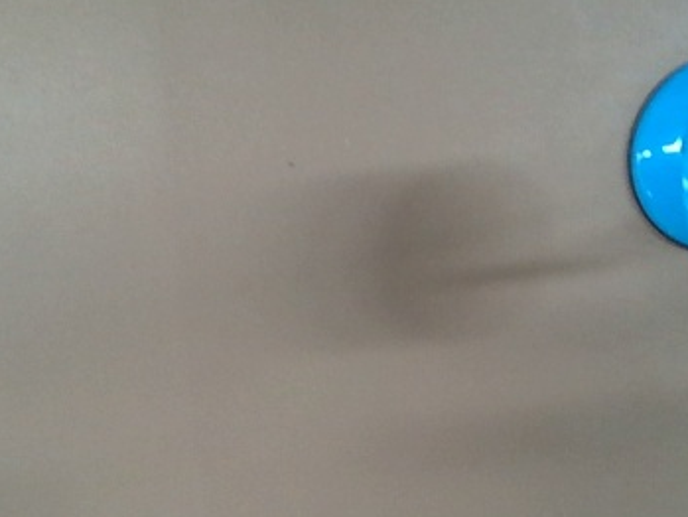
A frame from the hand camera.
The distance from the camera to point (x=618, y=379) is 0.584 m.
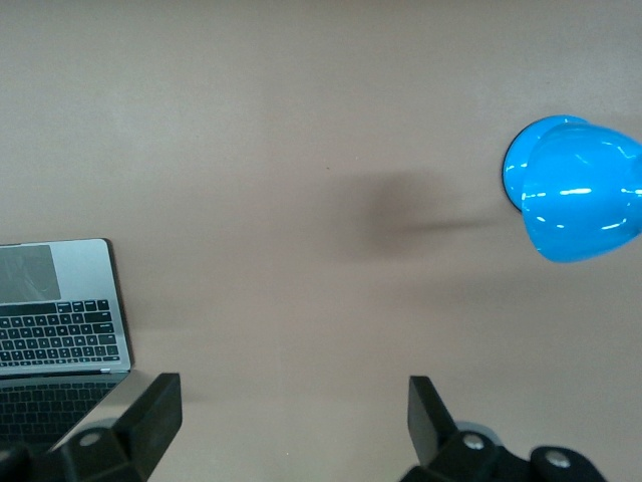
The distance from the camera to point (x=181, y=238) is 0.566 m.
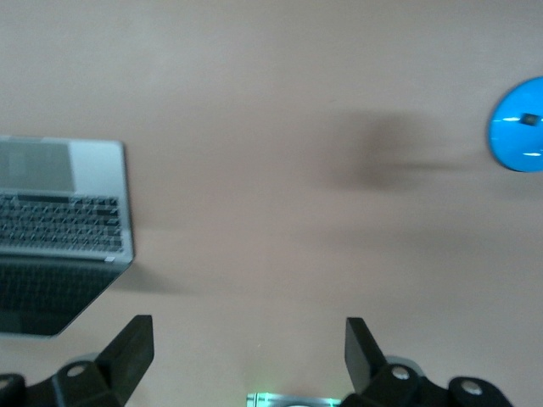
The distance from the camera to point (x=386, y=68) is 0.480 m.
